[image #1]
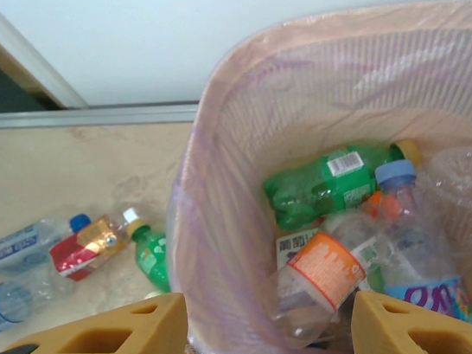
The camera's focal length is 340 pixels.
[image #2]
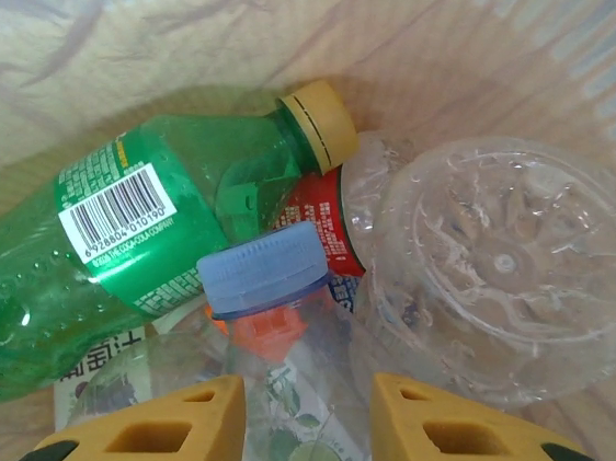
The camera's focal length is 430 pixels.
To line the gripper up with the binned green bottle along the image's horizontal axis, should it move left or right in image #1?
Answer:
Right.
